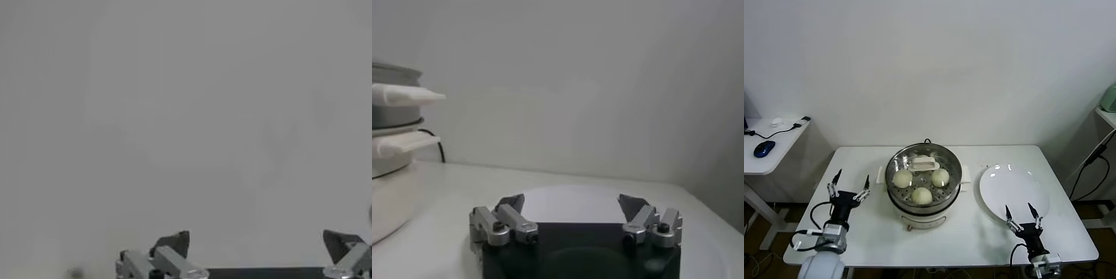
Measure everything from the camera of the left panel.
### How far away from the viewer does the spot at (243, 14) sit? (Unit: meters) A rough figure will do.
0.59 meters

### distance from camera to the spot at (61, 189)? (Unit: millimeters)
670 millimeters

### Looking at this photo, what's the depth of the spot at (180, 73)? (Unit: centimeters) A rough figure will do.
62 centimeters

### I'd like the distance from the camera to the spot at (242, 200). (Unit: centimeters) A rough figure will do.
60 centimeters

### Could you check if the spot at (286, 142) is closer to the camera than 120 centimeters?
yes

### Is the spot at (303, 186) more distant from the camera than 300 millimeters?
yes

